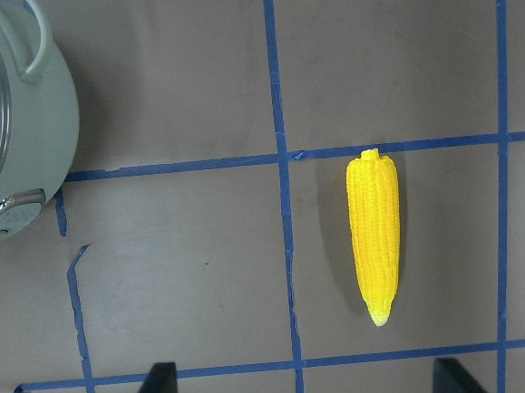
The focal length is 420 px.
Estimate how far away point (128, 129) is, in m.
0.444
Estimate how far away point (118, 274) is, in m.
0.471
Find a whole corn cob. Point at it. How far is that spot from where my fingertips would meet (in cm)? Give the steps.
Where the fingertips would meet: at (302, 370), depth ≈ 16.0 cm
Whole corn cob: at (371, 174), depth ≈ 41.0 cm
Forward = object depth − fingertip depth = 41.0 − 16.0 = 25.0 cm
Right of the fingertips ≈ 8.6 cm
Down from the fingertips ≈ -10.1 cm
Distance = √(forward² + right² + down²) = √(25.0² + 8.6² + (-10.1)²) = 28.3 cm
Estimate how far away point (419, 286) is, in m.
0.477
